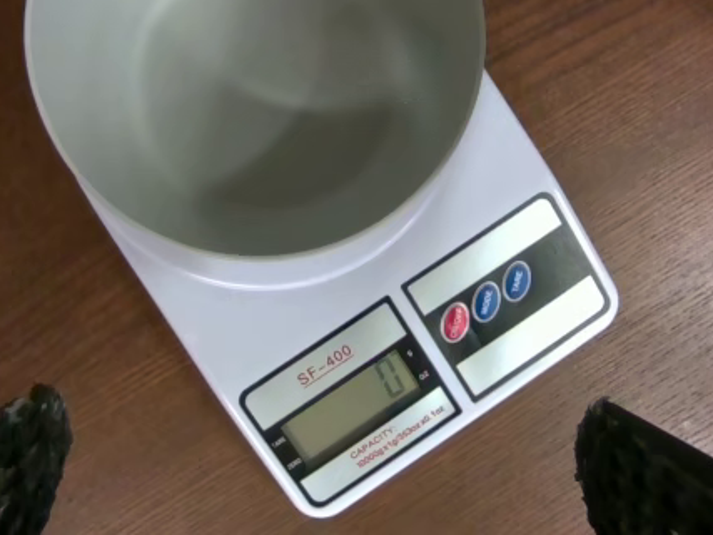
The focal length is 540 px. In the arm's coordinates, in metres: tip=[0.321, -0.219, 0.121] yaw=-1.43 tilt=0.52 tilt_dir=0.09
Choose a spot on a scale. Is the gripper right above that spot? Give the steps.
Scale: at (516, 184)
Spot straight below the gripper: (320, 344)
Error right in the image ≈ 0.073 m
Error up in the image ≈ 0.061 m
Image right, in the arm's axes = (cos(yaw), sin(yaw)) = (cos(-1.43), sin(-1.43)) = (0.140, -0.990)
Image up, in the arm's axes = (-sin(yaw), cos(yaw)) = (0.990, 0.140)
Move = error right · image right + error up · image up = 0.073 · (0.140, -0.990) + 0.061 · (0.990, 0.140) = (0.071, -0.064) m
New position = tip + move = (0.321, -0.219) + (0.071, -0.064) = (0.392, -0.283) m
Distance to move = √(0.071² + (-0.064)²) = 0.096 m
Lined up (within 0.02 m)? 0.096 ≥ 0.02, so no
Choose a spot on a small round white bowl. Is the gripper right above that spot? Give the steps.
Small round white bowl: at (266, 226)
Spot straight below the gripper: (320, 344)
Error right in the image ≈ -0.017 m
Error up in the image ≈ 0.041 m
Image right, in the arm's axes = (cos(yaw), sin(yaw)) = (cos(-1.43), sin(-1.43)) = (0.140, -0.990)
Image up, in the arm's axes = (-sin(yaw), cos(yaw)) = (0.990, 0.140)
Move = error right · image right + error up · image up = -0.017 · (0.140, -0.990) + 0.041 · (0.990, 0.140) = (0.038, 0.023) m
New position = tip + move = (0.321, -0.219) + (0.038, 0.023) = (0.359, -0.196) m
Distance to move = √(0.038² + 0.023²) = 0.044 m
Lined up (within 0.02 m)? 0.044 ≥ 0.02, so no
